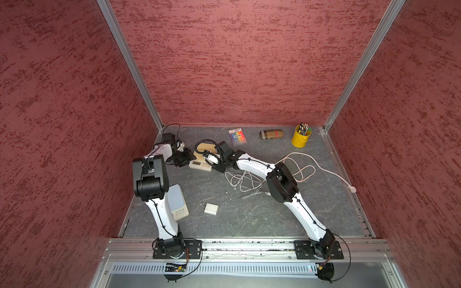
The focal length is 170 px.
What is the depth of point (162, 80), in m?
0.99
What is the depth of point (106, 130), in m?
0.75
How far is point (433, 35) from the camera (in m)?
0.60
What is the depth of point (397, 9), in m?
0.72
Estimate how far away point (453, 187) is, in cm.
53.9
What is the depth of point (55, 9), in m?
0.54
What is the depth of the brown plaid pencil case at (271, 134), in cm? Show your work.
Actual size: about 16.5 cm
Opposite edges: (259, 134), (283, 134)
Size in the image = 283 - 259 = 24 px
Depth = focal length * actual size / size in the image = 170 * 16.5 / 24 = 116.9 cm
